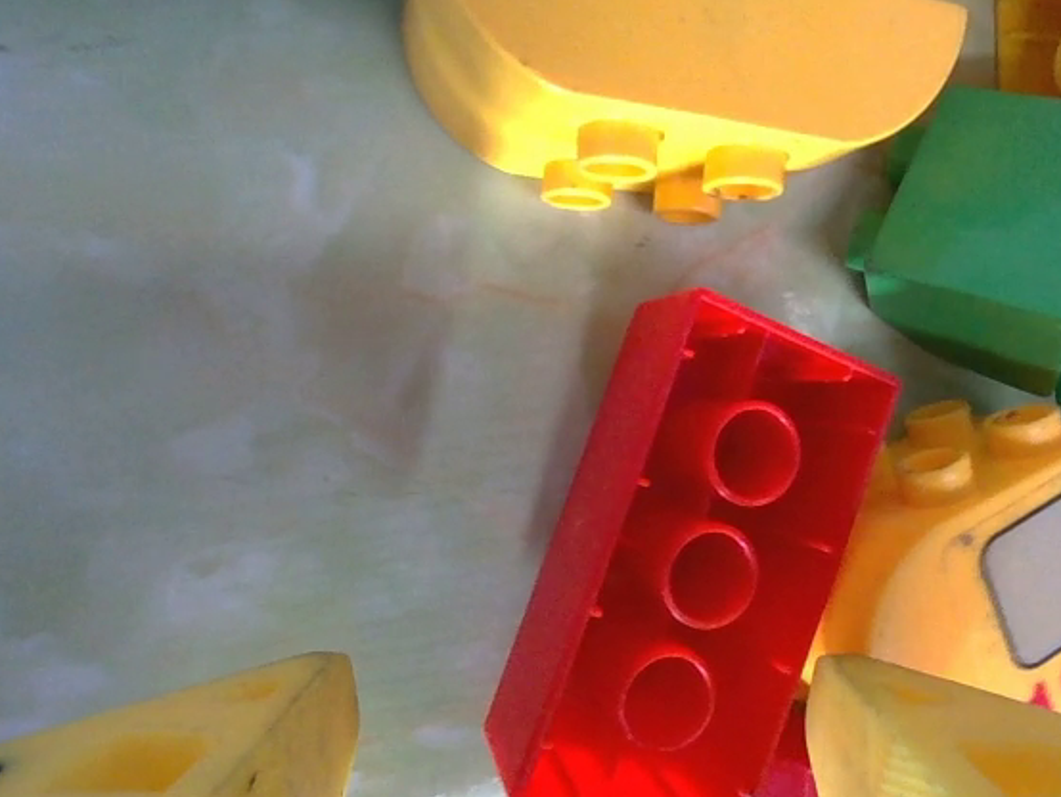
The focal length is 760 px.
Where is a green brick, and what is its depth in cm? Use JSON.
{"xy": [987, 257], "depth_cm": 10.2}
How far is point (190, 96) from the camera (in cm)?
9.4
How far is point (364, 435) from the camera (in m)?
0.102
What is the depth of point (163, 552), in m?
0.095
